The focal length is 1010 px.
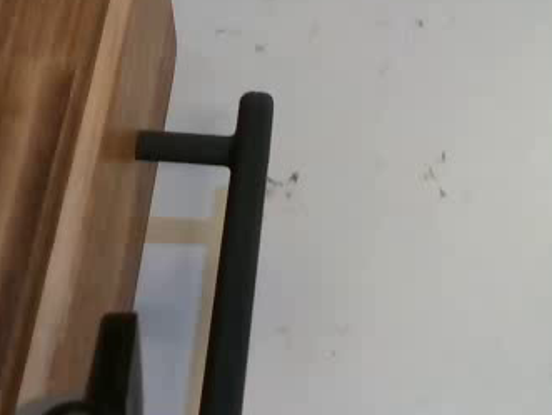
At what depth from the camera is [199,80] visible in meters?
0.511

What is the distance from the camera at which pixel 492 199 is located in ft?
1.544

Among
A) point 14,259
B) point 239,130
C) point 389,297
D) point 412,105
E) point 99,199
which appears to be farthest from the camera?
point 412,105

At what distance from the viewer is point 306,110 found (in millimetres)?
499

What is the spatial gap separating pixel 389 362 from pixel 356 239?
60 millimetres

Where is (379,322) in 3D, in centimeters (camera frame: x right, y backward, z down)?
(4.4, -44.1, 4.9)

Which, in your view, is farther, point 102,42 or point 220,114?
point 220,114

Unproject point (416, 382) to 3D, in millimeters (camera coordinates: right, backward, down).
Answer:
(57, -427, 72)

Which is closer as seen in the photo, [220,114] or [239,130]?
[239,130]

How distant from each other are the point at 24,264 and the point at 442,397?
0.193m

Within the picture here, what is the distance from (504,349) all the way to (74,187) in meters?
0.201

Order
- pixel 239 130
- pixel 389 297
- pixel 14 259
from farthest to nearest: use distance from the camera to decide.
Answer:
pixel 389 297
pixel 239 130
pixel 14 259

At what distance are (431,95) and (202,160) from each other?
0.141 metres

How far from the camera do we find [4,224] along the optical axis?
1.038 ft

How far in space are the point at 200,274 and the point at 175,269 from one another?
0.012 metres

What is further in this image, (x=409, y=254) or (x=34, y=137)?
(x=409, y=254)

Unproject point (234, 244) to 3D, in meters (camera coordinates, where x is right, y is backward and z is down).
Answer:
(-0.016, -0.386, 0.014)

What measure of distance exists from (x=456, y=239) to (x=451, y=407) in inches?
3.07

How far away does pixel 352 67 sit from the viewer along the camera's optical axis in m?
0.512

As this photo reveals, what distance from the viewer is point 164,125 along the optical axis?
49.2cm

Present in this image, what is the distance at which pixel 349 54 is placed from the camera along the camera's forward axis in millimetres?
516

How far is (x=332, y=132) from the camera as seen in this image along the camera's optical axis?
0.492 metres

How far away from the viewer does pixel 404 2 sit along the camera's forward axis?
0.532m
